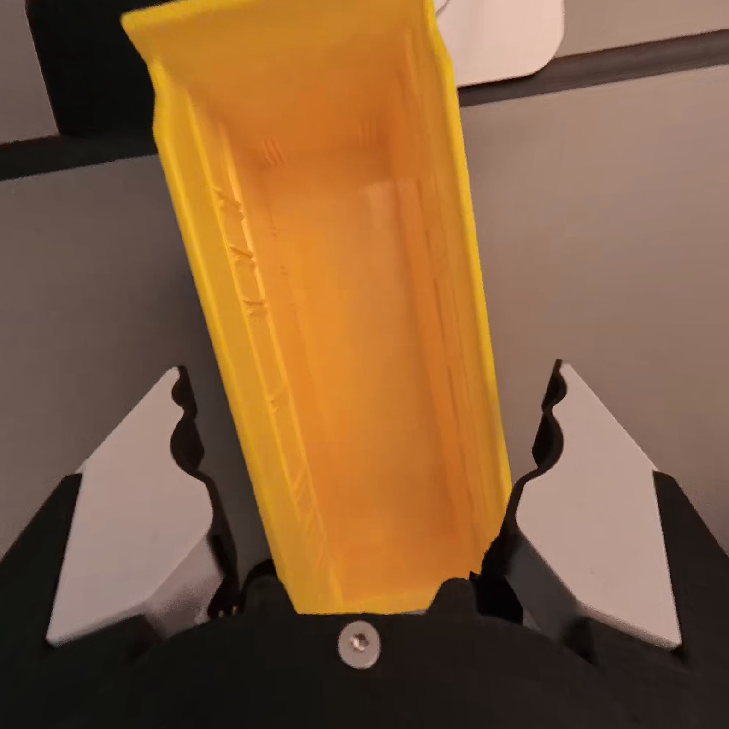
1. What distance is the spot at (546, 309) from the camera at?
about 317 millimetres
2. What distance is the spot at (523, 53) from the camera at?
about 291 millimetres
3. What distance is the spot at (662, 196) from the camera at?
about 303 millimetres
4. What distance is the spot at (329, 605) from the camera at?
about 207 millimetres
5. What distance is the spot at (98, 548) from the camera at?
about 66 millimetres
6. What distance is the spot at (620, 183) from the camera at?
about 303 millimetres
